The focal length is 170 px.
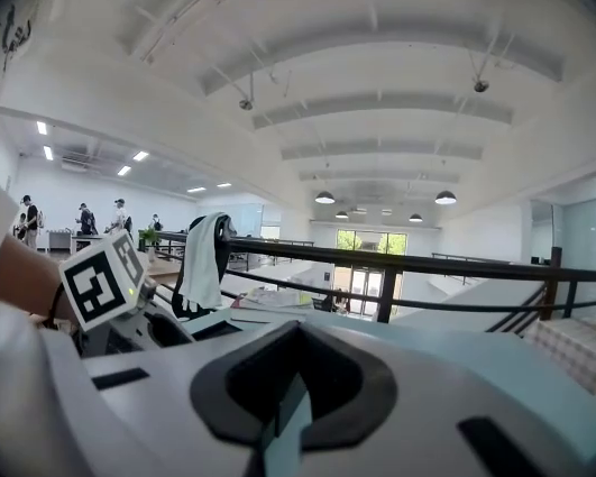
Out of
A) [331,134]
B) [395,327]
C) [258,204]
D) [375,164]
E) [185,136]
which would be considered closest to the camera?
[395,327]

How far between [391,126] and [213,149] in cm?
390.6

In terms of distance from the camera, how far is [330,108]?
295.7 cm

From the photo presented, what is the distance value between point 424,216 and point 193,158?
703.7 centimetres

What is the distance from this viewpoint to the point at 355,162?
476.6 cm

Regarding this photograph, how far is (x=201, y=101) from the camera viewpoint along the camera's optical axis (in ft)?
8.080

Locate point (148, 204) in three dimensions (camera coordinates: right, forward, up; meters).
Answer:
(-4.672, 4.300, 1.062)

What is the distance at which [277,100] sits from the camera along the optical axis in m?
2.935

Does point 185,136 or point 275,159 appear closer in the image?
point 185,136

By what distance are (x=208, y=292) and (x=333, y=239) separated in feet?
19.527

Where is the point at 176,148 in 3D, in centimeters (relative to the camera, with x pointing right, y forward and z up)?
(-206.7, 235.4, 152.6)

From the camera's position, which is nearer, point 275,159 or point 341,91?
point 341,91

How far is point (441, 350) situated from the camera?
35.6 cm

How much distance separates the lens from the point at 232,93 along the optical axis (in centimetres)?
249.5

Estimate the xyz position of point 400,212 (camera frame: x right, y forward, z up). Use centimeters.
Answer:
(372.4, 557.1, 95.7)

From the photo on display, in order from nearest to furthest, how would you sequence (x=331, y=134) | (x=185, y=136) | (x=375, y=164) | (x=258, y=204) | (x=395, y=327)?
(x=395, y=327), (x=185, y=136), (x=331, y=134), (x=375, y=164), (x=258, y=204)

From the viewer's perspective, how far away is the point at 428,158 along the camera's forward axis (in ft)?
12.167

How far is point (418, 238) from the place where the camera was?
5394 millimetres

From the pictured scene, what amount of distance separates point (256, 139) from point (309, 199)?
3389 mm

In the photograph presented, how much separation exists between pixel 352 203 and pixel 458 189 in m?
3.775

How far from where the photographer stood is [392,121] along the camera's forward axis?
118.40 inches

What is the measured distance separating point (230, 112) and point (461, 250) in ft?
23.819

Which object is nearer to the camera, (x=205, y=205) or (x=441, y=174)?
(x=441, y=174)
